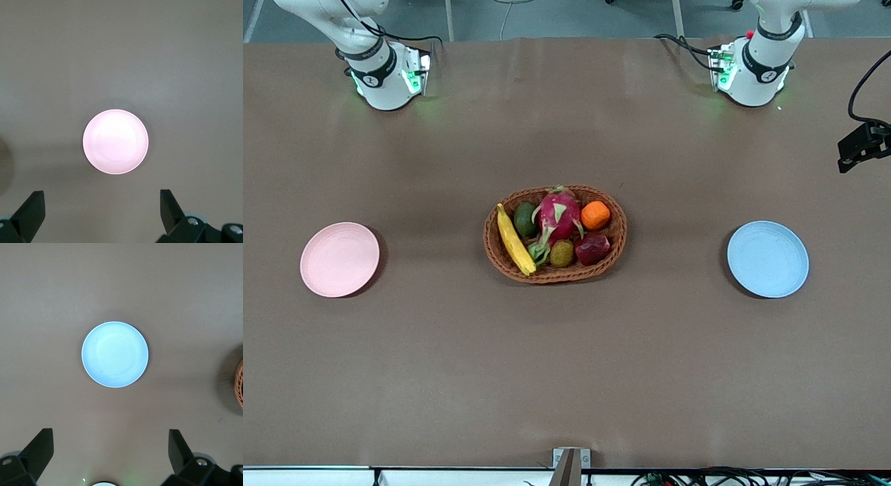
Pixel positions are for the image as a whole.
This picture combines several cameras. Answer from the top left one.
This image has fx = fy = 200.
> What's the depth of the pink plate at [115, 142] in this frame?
Approx. 60.6 cm.
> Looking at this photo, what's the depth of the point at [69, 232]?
Approx. 62.4 cm.
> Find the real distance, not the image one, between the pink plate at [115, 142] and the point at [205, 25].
Approx. 45.3 cm.
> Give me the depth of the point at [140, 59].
Approx. 60.5 cm.
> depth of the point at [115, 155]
Approx. 60.8 cm.
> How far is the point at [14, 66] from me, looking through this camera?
Approx. 59.4 cm.
